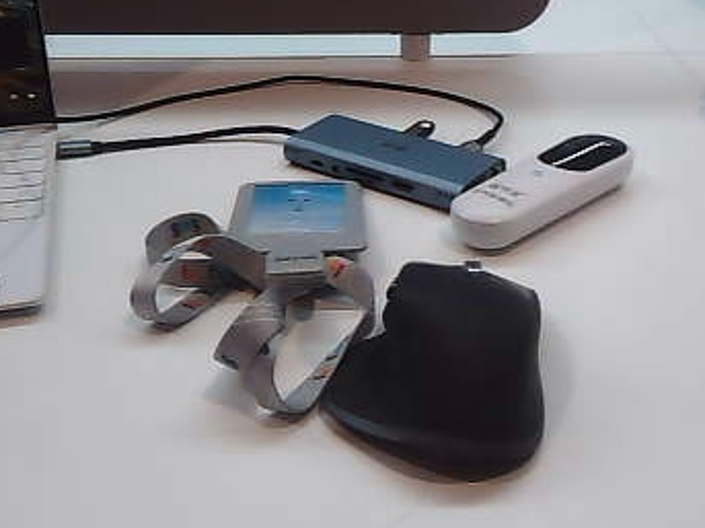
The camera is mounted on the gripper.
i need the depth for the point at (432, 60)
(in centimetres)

Looks like 72.2 cm.

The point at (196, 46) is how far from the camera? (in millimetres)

Its depth is about 755 mm.

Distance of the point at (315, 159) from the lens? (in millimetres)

542 mm or so.

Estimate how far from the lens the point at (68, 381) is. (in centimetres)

I'd say 38.0 cm.

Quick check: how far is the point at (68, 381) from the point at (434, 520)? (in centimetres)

Estimated: 16.1 cm.

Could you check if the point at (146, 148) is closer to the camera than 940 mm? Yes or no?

yes

